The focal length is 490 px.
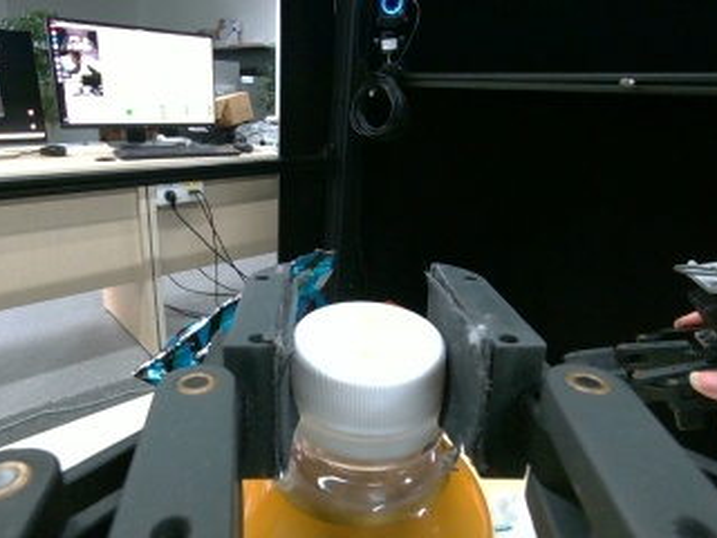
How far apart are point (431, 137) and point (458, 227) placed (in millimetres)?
257

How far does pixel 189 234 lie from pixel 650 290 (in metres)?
1.440

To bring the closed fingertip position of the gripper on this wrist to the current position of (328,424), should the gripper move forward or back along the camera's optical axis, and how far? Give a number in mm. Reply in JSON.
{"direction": "back", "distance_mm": 30}

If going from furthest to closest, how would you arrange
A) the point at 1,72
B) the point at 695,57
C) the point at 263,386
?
the point at 1,72 → the point at 695,57 → the point at 263,386

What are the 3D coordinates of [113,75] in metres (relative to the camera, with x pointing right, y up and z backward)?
(-0.890, 0.704, -1.693)

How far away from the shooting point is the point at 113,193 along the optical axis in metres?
1.579

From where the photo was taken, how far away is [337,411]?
8.2 cm

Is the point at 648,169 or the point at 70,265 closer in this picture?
the point at 648,169

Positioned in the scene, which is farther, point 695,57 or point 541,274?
point 541,274

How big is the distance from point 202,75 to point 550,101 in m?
1.382

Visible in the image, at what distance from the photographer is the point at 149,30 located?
1737 millimetres

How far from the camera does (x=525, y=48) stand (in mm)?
1140

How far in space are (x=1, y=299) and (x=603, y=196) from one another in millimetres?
1726

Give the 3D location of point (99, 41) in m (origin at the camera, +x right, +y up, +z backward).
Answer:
(-0.907, 0.798, -1.630)

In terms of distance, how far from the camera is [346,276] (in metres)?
1.615

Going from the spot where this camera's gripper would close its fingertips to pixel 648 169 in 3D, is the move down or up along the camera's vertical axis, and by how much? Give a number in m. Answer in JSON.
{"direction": "up", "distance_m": 0.210}

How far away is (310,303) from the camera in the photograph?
39.0cm

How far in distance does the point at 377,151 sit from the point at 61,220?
1040 mm

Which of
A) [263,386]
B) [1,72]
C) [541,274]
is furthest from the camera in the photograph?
[1,72]

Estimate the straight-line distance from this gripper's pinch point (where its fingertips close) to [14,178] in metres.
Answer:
1.101

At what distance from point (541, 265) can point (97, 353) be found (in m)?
1.664

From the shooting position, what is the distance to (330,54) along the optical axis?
1400 mm

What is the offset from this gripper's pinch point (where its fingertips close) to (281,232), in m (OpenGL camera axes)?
(-0.247, 0.124, -1.415)

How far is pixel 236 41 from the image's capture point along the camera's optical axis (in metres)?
5.399

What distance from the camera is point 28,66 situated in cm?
155.4

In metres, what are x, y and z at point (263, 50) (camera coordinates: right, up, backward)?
(-1.051, 2.402, -5.266)
